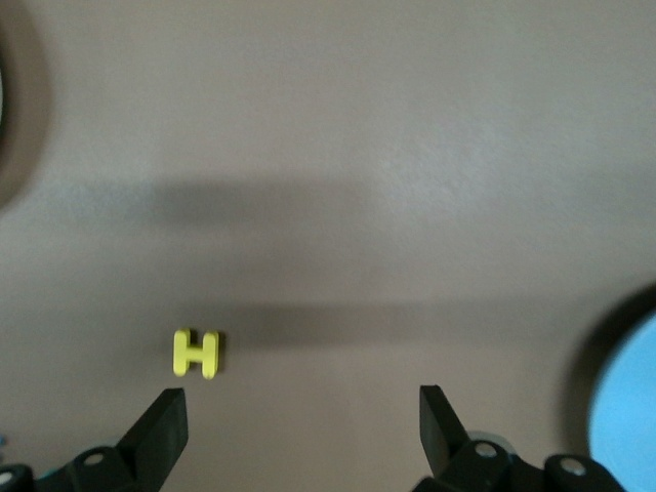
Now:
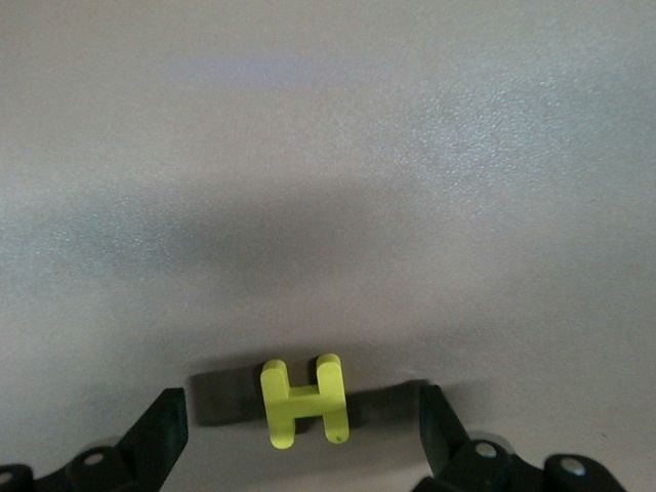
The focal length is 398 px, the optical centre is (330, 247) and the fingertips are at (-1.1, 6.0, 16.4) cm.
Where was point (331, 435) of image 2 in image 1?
[205, 372]
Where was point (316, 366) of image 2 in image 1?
[204, 336]
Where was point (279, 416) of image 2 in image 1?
[179, 358]
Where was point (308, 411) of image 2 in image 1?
[195, 358]
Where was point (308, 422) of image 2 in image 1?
[195, 365]
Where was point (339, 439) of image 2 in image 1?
[209, 376]
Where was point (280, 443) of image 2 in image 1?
[178, 373]
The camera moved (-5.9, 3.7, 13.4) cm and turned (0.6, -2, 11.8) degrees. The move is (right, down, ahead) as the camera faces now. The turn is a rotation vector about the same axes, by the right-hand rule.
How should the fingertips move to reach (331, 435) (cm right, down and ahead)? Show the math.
In image 1: (205, 372)
Lens distortion: small
Without the rotation = (205, 372) rotated by (-0.6, 2, -11.8) degrees = (248, 397)
Parallax in x = 248 − 331 = -83 px
Pixels from centre = 248 − 330 = -82 px
Depth = (focal length × move right − pixels from centre × move ahead) ÷ parallax = (398 × (-5.9) − (-82) × 13.4) ÷ (-83) = (-2348.2 − (-1098.8)) ÷ (-83) = -1249.4 ÷ (-83) = 15.1 cm
Right of the camera = (x − centre x) × depth ÷ focal length = (331 − 330) × 15.1 ÷ 398 = 0.0 cm
Down from the camera = (y − centre y) × depth ÷ focal length = (435 − 247) × 15.1 ÷ 398 = 7.1 cm
Offset = (right, down, depth) − fingertips = (0.0, 7.1, 15.1) − (-1.1, 6.0, 16.4) = (1.1, 1.1, -1.3) cm
Between the fingers? maybe
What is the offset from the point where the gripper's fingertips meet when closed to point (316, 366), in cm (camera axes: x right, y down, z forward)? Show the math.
In image 1: (204, 336)
Lens distortion: small
Without the rotation = (204, 336) rotated by (-0.6, 2, -11.8) degrees = (240, 362)
Parallax in x = 240 − 316 = -76 px
Pixels from centre = 240 − 330 = -90 px
Depth = (focal length × move right − pixels from centre × move ahead) ÷ parallax = (398 × (-5.9) − (-90) × 13.4) ÷ (-76) = (-2348.2 − (-1206)) ÷ (-76) = -1142.2 ÷ (-76) = 15.0 cm
Right of the camera = (x − centre x) × depth ÷ focal length = (316 − 330) × 15.0 ÷ 398 = -0.5 cm
Down from the camera = (y − centre y) × depth ÷ focal length = (366 − 247) × 15.0 ÷ 398 = 4.5 cm
Offset = (right, down, depth) − fingertips = (-0.5, 4.5, 15.0) − (-1.1, 6.0, 16.4) = (0.6, -1.5, -1.4) cm
Between the fingers? maybe
